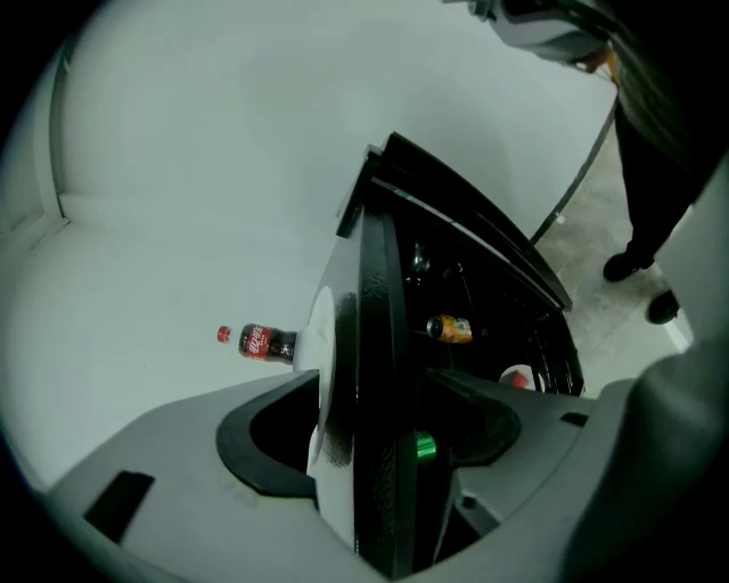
Query: How distant is the point at 465,159 from the point at 472,397? I need it in millimetres.
Result: 675
Query: Need depth of the point at 516,246 from the camera. I need it in millimetres.
Result: 258
Query: What is the depth value of the point at 245,356? I need it in millimetres.
Result: 236
Query: Which has the larger distance to the camera, the point at 472,397 or the point at 292,208?
Result: point at 292,208
Query: Measure the straight-line distance from the point at 292,208 to the point at 245,356. I need it in millimetres.
Result: 445
Query: Give me the range from the camera to the point at 262,295. I need it in millimetres.
Result: 494
Query: I want to know how far the point at 313,263 is from the camera. I need it in millimetres.
Result: 623
